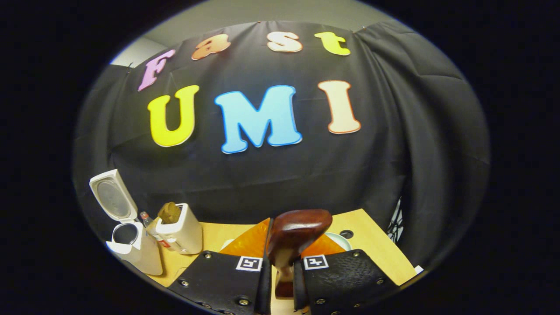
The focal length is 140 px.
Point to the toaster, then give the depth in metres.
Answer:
(181, 234), 0.302 metres

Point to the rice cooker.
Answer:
(131, 245)

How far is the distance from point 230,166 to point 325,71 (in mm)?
721

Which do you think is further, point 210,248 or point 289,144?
point 289,144

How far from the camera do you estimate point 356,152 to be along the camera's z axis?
0.647 m

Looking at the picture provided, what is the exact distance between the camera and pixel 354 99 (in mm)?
613

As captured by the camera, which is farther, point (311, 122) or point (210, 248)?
point (311, 122)

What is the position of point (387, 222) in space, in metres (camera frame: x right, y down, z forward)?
(0.670, 0.447, 0.617)

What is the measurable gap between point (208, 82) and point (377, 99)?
895 mm

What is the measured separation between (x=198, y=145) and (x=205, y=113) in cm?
16.7

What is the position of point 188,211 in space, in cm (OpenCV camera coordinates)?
(-36.8, 22.9, 44.1)

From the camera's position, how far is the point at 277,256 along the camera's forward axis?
0.228ft

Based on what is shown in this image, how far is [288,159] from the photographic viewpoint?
24.59 inches

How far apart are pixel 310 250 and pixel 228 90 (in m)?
0.668

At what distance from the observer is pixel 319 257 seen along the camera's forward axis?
0.209 ft

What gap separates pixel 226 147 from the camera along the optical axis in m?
0.574

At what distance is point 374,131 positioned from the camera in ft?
2.068

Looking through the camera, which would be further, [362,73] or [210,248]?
[362,73]

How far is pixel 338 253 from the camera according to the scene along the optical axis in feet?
0.212

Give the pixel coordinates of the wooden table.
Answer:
(372, 251)
